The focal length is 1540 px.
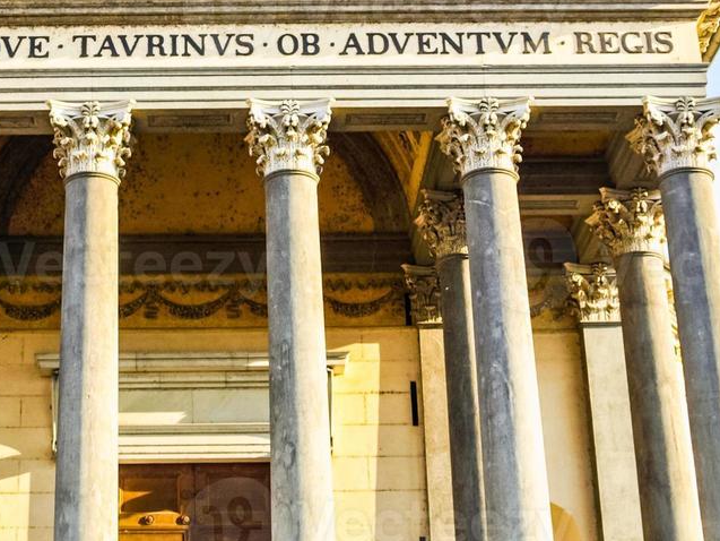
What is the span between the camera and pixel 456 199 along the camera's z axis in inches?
1215

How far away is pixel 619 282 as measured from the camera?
101 feet

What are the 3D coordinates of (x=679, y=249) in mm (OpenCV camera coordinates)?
(5373, -347, 26709)

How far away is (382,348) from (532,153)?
5.48 metres

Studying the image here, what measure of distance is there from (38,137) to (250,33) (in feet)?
26.4

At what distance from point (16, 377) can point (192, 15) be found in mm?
9761

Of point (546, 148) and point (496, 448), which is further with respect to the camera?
point (546, 148)

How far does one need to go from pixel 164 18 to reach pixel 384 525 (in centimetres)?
1173

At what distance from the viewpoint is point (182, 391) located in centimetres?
3312

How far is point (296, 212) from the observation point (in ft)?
85.6

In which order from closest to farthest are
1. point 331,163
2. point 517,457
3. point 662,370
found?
1. point 517,457
2. point 662,370
3. point 331,163

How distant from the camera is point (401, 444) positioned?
108 feet

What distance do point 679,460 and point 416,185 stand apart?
7935 millimetres

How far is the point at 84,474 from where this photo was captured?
24.0 metres

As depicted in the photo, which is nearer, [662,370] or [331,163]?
[662,370]

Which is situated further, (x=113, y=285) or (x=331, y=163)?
(x=331, y=163)

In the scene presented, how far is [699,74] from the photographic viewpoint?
90.8 ft

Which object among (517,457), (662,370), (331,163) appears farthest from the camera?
(331,163)

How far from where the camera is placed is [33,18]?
26954mm

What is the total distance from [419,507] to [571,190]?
7.24 metres

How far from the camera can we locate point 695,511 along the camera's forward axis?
2847cm

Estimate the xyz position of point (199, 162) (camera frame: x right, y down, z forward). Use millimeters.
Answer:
(-3556, -2398, 34152)

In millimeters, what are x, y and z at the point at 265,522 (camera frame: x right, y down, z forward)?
(-2036, 5413, 33104)
